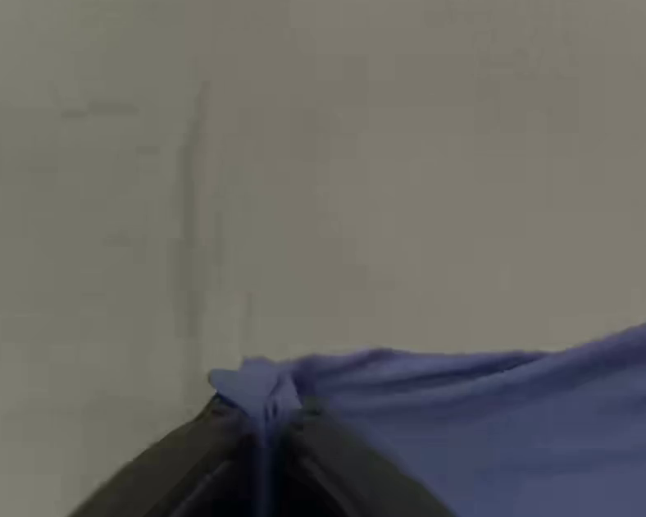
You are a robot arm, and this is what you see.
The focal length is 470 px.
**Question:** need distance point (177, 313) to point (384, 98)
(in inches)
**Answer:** roughly 5 in

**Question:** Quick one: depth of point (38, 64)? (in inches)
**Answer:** Point (38, 64) sits about 7 in away.

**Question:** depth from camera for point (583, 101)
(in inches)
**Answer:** Approximately 9 in.

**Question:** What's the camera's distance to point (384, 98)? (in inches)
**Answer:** I'd say 8 in.

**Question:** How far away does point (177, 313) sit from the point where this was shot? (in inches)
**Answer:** 6 in or so.

